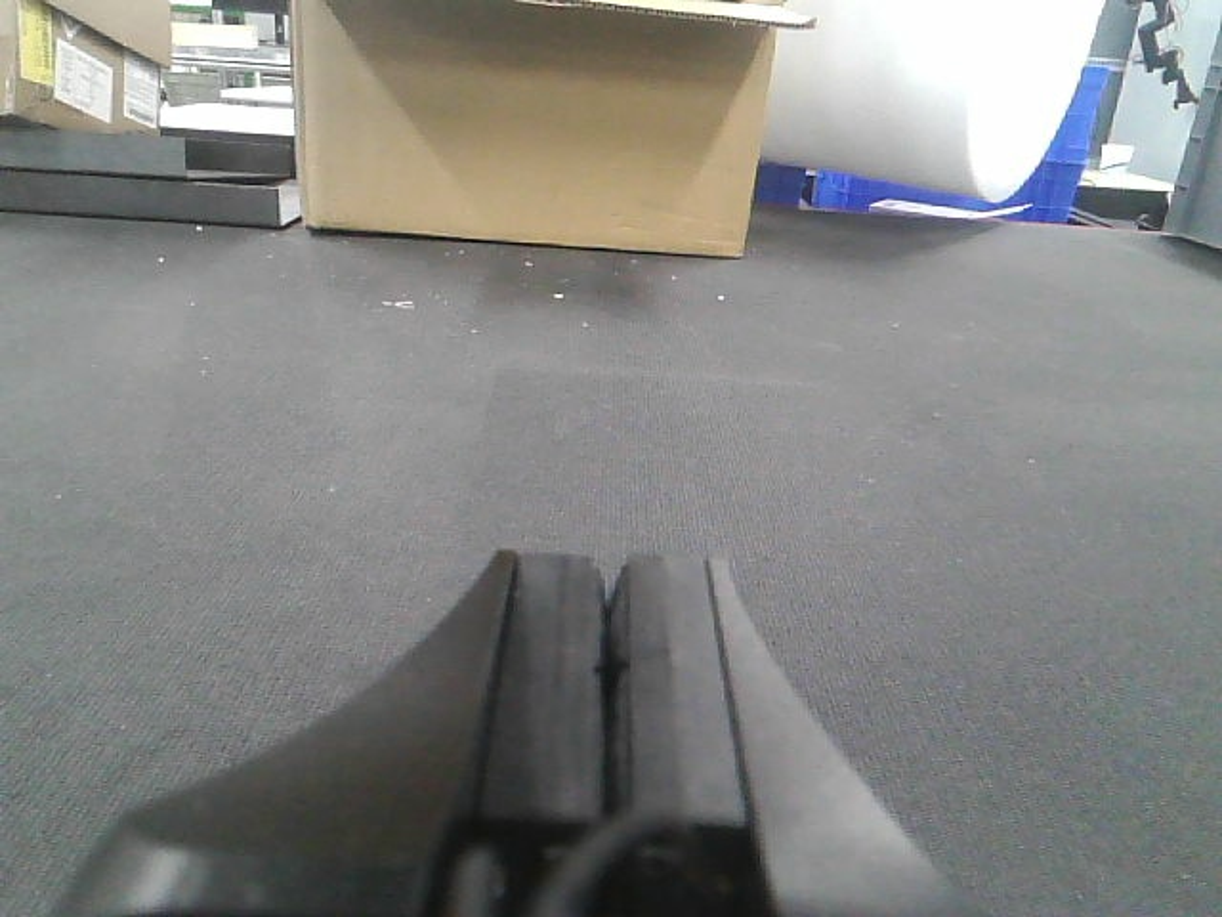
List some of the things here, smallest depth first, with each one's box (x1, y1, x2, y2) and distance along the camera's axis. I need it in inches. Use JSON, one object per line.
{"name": "brown cardboard box", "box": [294, 0, 806, 256], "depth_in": 35.3}
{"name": "brown cardboard box", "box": [0, 0, 170, 134], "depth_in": 37.0}
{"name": "white plastic roll", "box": [764, 0, 1104, 201], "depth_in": 38.8}
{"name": "blue plastic crate", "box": [813, 65, 1111, 224], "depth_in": 59.4}

